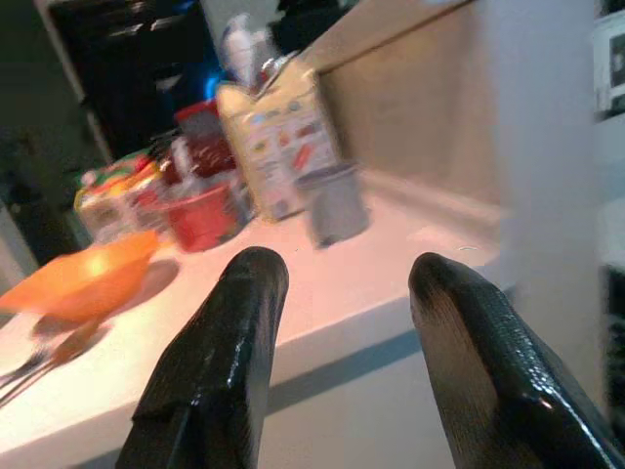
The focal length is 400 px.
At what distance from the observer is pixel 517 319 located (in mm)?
68

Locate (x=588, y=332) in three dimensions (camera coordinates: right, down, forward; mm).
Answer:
(269, 97, 389)

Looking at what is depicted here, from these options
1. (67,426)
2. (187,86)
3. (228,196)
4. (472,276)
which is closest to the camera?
(472,276)

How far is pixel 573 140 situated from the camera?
0.319 meters

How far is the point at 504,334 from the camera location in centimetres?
6.4

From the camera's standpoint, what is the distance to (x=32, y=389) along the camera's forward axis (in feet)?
1.166

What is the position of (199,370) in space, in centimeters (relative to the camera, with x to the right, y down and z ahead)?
(-1.8, 2.1, 6.0)

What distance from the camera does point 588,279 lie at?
0.368 metres

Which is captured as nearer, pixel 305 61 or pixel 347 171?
pixel 347 171

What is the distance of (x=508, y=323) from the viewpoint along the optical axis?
0.217 feet

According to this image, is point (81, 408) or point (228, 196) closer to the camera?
point (81, 408)

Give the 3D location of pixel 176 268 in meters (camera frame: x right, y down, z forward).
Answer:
(-0.196, 0.048, 0.559)

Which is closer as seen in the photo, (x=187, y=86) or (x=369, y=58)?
(x=369, y=58)

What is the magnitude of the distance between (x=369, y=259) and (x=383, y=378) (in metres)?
0.114

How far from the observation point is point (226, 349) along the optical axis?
63mm

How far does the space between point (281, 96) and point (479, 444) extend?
0.593 m

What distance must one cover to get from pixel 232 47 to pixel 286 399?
2.351 ft

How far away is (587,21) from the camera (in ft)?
0.966

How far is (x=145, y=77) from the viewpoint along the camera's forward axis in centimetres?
79.4

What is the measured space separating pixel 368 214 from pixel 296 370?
0.268 metres

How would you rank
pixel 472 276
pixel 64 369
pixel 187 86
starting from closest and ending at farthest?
pixel 472 276 < pixel 64 369 < pixel 187 86

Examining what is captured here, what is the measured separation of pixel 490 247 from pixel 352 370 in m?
0.159

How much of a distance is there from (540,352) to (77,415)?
33.8 cm
